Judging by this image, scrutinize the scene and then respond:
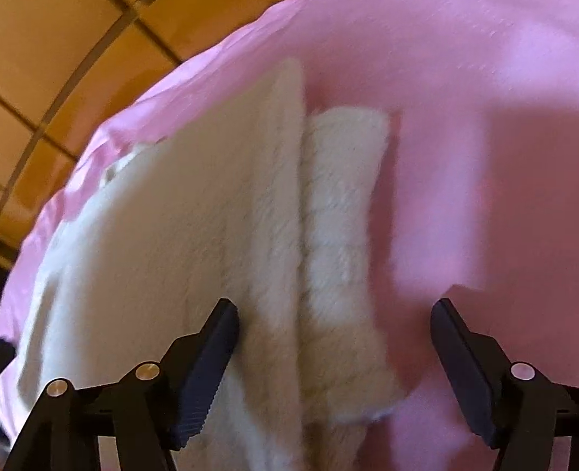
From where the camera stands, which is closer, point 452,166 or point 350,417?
point 350,417

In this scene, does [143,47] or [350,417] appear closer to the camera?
[350,417]

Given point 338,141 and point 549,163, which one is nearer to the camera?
point 549,163

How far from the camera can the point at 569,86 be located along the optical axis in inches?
4.19

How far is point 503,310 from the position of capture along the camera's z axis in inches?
3.79

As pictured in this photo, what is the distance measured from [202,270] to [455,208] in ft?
0.350

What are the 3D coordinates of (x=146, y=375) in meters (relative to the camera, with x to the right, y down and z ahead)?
(-0.037, 0.035, 0.076)

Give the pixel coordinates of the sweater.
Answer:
[171, 239]

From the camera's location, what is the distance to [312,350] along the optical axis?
10.4 centimetres

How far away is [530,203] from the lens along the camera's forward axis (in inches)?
4.07

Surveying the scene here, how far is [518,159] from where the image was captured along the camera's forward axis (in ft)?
0.368

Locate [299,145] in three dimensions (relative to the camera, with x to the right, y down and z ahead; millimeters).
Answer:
(4, -40, 148)

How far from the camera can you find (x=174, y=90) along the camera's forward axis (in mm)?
427

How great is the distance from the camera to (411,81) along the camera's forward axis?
0.165m

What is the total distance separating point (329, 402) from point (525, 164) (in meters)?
0.118

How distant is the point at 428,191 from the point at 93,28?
1.753 ft

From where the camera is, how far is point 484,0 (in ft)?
0.516

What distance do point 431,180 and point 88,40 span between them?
548 millimetres

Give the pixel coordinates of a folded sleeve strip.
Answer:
[340,211]
